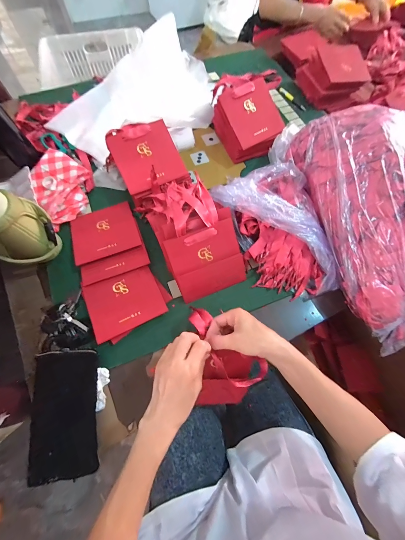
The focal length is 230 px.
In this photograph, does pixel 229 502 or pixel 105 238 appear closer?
pixel 229 502

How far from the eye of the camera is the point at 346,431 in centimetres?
35.4

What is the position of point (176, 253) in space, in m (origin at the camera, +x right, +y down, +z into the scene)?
(-0.049, -0.032, 0.443)

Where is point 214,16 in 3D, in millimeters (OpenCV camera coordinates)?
(88, -1868, 1695)

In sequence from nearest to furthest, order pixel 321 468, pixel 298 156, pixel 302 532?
pixel 302 532
pixel 321 468
pixel 298 156

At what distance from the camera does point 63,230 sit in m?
0.53

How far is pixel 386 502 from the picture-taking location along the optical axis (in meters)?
0.29

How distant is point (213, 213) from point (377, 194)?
315mm

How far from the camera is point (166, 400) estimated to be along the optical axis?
0.31 m

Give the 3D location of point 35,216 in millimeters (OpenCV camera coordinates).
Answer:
(-315, -102, 439)

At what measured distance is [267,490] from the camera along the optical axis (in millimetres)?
409

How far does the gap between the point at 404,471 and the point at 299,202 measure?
1.422 ft

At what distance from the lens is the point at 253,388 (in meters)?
0.54

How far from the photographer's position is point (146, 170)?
523 mm

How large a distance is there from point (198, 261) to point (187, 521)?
1.467 feet

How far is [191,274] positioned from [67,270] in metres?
0.27

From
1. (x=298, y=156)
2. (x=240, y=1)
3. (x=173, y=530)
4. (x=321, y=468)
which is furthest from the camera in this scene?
(x=240, y=1)

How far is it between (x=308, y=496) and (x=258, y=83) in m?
0.88

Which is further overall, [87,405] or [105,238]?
[105,238]

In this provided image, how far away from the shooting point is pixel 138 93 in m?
0.64

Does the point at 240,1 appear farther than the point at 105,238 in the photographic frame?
Yes

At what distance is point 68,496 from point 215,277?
87.2cm

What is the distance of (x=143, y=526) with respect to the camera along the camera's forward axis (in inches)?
15.84
